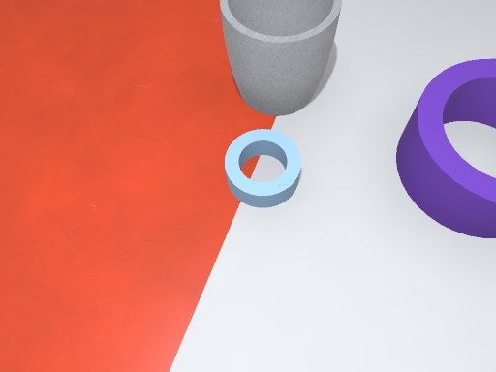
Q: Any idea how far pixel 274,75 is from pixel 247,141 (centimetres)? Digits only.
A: 4.8
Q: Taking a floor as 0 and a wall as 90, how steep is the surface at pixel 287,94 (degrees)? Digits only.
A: 83
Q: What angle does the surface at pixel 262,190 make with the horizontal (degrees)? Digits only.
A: 2
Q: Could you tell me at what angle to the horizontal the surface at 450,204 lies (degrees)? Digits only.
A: 90
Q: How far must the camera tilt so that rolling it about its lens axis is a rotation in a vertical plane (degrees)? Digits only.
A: 63
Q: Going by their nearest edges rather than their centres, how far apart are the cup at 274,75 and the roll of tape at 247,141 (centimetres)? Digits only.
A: 2.1
